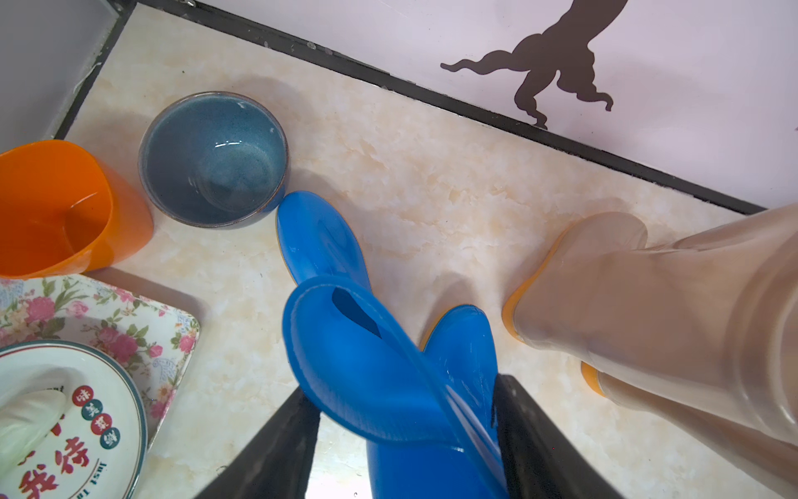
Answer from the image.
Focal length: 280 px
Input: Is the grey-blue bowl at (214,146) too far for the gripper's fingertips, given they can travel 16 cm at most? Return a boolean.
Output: true
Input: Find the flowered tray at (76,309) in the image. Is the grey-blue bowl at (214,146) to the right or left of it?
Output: right
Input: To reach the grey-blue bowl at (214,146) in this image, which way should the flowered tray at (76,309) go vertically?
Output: up
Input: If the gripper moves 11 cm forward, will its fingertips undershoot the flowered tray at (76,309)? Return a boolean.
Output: true
